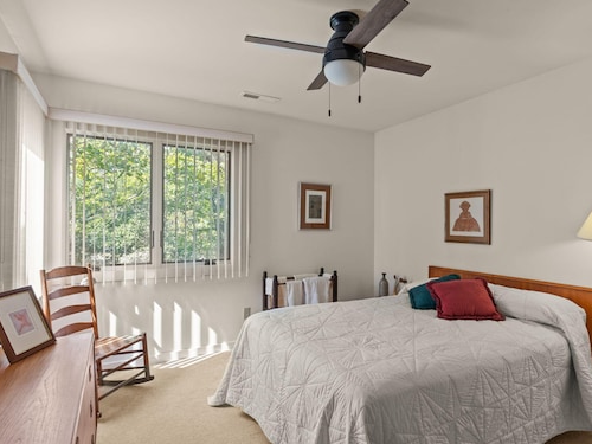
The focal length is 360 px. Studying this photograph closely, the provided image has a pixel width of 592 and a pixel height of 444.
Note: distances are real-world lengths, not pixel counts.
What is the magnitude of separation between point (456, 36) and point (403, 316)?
6.46 feet

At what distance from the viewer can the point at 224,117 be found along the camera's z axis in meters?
3.80

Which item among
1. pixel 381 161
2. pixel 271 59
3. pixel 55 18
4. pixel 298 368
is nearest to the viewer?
pixel 298 368

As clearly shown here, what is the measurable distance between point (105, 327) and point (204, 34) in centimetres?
261

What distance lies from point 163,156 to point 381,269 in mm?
2852

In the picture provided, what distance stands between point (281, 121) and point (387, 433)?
3.33 metres

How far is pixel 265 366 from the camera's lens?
222 cm

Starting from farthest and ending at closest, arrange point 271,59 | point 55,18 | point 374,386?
point 271,59 → point 55,18 → point 374,386

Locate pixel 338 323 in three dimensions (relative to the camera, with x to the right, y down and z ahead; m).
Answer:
(0.29, 0.70, 2.44)

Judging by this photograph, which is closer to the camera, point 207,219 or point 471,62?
point 471,62

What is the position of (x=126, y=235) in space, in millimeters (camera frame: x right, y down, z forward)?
(-1546, 121, 3368)

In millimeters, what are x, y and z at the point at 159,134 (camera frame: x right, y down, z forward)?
(-1296, -834, 3500)

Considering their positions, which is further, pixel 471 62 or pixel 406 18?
pixel 471 62

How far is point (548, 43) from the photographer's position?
2304 millimetres

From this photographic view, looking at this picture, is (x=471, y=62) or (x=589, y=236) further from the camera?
(x=471, y=62)

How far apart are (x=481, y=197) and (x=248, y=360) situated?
250 centimetres

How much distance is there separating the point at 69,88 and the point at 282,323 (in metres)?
2.72

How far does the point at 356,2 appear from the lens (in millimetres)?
1977

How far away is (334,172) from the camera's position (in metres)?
4.40

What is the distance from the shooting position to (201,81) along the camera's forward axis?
124 inches

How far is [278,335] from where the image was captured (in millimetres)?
2246

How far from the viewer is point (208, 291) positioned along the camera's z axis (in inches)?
147

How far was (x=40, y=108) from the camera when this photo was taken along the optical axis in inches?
111
